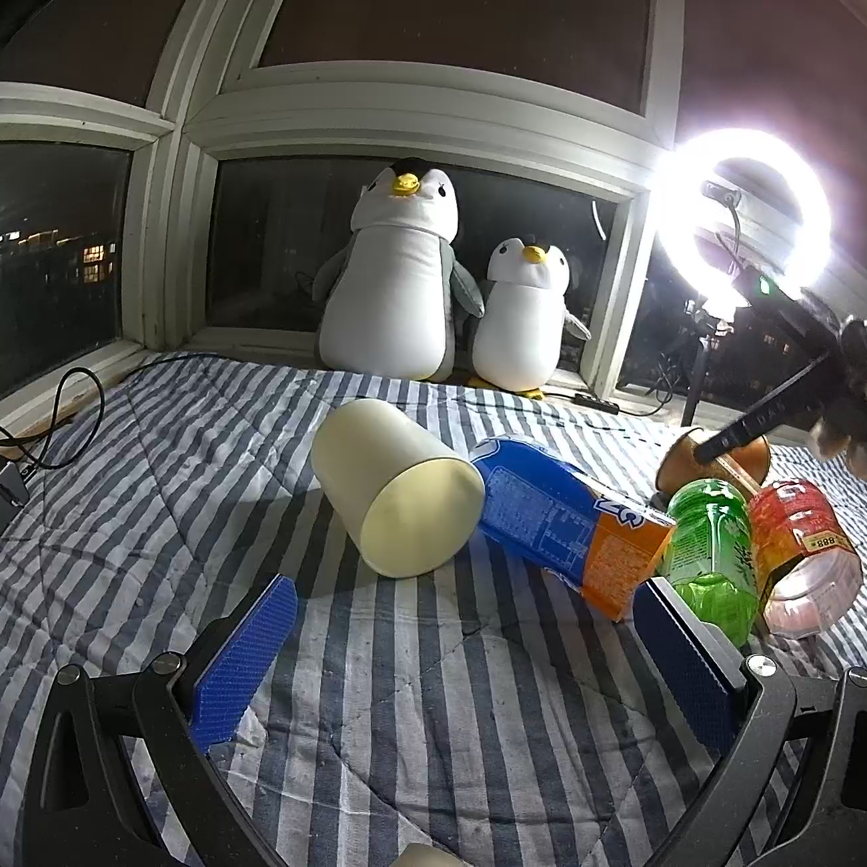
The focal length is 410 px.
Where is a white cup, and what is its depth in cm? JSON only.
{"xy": [405, 498], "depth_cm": 18.8}
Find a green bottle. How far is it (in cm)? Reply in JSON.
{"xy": [709, 552], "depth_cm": 18.3}
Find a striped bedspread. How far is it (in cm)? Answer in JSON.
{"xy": [465, 709], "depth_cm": 14.7}
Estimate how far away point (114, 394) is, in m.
0.32
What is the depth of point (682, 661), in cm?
7.7
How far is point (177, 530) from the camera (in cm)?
19.7
